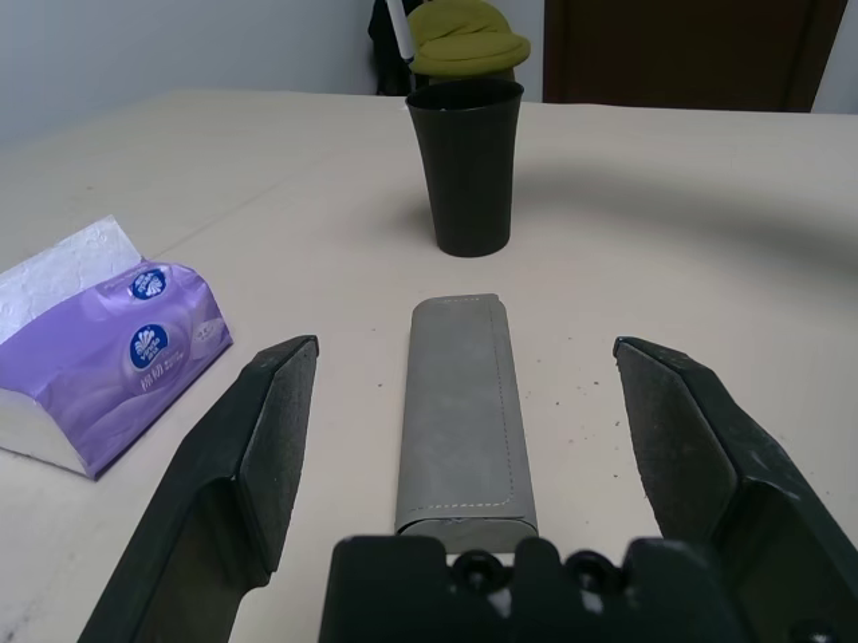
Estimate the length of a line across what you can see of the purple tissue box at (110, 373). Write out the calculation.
True size ≈ 8.0 cm
Edge pixels: (50, 309), (155, 420)
Size in the image = sqrt((155 - 50)^2 + (420 - 309)^2) = 153 px
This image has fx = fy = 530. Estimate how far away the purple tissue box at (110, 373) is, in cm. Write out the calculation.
Depth = focal length * true size / size in the image = 530 * 8.0 / 153 = 27.7 cm
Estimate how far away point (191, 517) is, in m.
0.072
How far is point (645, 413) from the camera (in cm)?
10.9
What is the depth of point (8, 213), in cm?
60.1
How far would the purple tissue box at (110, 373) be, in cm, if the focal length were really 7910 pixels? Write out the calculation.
Depth = focal length * true size / size in the image = 7910 * 8.0 / 153 = 413.6 cm
